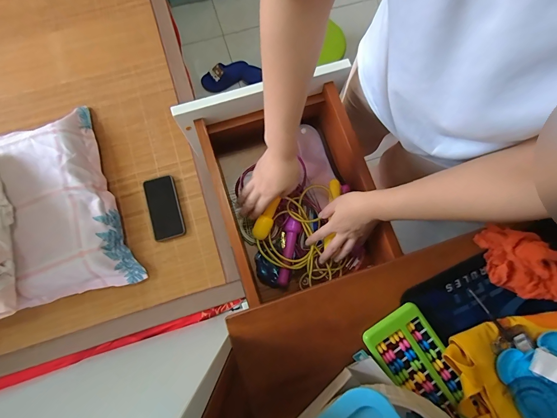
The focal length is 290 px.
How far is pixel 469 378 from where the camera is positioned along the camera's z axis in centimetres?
37.3

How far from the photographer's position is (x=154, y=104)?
0.840 m

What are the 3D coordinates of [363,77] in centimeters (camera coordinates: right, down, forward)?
(15.7, -24.2, 53.6)

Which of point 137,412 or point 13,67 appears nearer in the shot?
point 137,412

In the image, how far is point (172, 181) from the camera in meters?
0.776

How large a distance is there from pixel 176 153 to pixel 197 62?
2.696 ft

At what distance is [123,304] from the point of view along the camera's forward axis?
0.717 metres

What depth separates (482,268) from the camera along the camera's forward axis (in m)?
0.448

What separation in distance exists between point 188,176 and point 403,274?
23.28 inches

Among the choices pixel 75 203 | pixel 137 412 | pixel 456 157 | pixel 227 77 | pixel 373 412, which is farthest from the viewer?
pixel 227 77

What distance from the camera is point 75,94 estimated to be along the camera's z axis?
0.849 meters

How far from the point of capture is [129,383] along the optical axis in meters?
0.650

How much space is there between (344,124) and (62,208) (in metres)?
0.708

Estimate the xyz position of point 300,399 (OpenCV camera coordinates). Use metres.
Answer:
(0.030, 0.263, 0.402)

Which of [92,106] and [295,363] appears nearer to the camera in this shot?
[295,363]

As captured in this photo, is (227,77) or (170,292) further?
(227,77)

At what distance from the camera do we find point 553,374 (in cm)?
37.6

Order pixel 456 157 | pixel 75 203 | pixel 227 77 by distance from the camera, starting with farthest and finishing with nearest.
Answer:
pixel 227 77 > pixel 75 203 > pixel 456 157

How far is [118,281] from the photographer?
0.702 metres

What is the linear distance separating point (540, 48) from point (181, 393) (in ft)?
2.628

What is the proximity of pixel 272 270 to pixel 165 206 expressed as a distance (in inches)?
14.33

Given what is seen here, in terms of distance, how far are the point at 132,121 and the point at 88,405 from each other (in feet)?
2.285

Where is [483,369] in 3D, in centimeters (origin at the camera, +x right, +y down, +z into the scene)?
(26.9, 21.0, 38.2)
